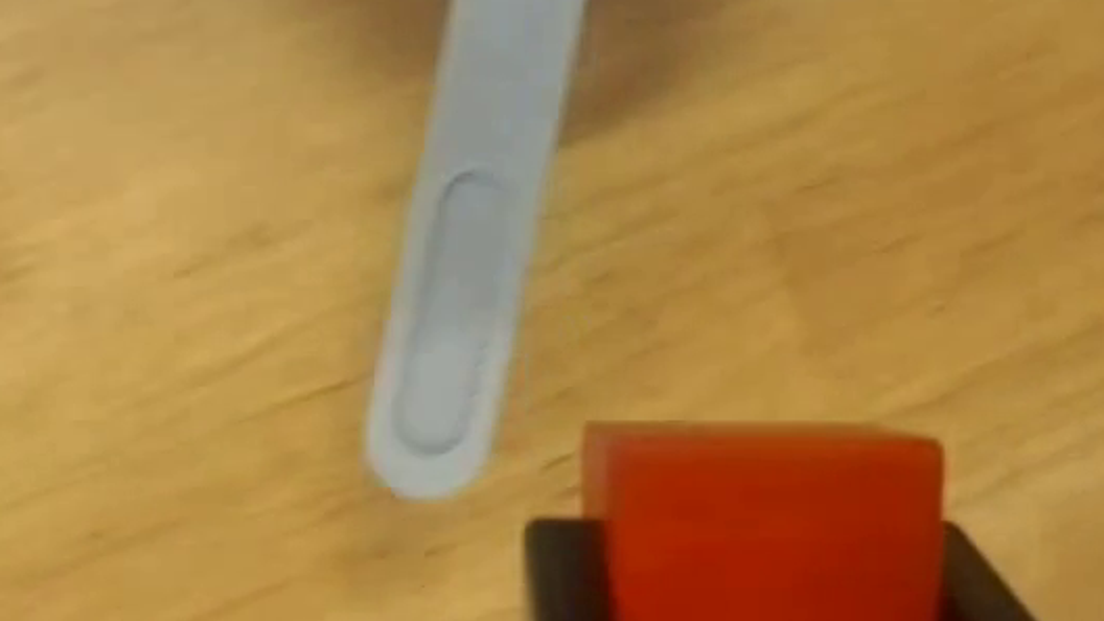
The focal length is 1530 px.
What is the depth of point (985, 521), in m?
0.311
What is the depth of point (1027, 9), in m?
0.307
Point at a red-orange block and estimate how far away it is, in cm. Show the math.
Pixel: (778, 578)
Edge pixels: (606, 571), (943, 574)
Span in the image = √((943 − 606)² + (574 − 571)²) = 337 px
Physical span ≈ 3.3 cm
Depth = focal length × physical span ÷ span in the image = 1530 × 3.3 ÷ 337 = 15.0 cm
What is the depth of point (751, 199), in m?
0.294
